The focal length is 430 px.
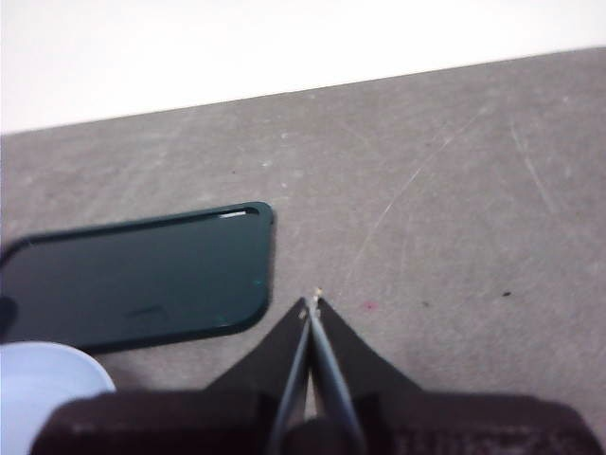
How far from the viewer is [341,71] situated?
719 mm

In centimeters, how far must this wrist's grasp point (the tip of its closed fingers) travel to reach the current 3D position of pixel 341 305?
17.9

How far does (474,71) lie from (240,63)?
1.241 feet

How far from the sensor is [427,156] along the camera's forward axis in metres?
0.461

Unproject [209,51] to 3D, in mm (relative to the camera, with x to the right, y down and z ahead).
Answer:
(-165, -286, 702)

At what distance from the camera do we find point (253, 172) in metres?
0.495

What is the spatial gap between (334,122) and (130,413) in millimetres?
559

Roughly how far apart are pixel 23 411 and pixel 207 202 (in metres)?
0.242

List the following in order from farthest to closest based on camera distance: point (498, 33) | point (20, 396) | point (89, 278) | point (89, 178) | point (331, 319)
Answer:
point (498, 33)
point (89, 178)
point (89, 278)
point (20, 396)
point (331, 319)

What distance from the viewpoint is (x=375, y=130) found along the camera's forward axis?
1.778 feet

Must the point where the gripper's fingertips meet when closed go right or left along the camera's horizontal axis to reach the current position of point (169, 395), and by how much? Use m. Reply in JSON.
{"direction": "left", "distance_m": 0.020}

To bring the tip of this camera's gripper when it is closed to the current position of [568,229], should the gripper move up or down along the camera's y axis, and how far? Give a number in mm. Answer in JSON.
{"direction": "up", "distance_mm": 27}

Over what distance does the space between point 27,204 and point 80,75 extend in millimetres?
313

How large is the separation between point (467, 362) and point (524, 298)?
0.067 m

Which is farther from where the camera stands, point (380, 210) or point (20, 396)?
point (380, 210)

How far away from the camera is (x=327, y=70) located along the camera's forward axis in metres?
0.718

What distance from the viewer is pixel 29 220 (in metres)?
0.477

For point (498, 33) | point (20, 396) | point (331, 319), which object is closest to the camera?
point (331, 319)

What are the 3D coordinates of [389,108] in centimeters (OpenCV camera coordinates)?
(11.1, -16.5, 59.8)

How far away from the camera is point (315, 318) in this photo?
0.113 m

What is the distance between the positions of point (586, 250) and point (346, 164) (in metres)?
0.247

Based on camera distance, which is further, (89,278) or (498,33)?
(498,33)

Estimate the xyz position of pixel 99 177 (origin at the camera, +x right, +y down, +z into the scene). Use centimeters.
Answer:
(-26.9, -6.2, 54.9)

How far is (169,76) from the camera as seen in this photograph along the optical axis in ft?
2.372

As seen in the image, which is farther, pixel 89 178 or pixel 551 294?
pixel 89 178

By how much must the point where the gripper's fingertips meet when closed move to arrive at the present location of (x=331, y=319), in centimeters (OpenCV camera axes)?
(0.5, -0.5, -1.1)

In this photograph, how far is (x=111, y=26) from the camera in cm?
68.0
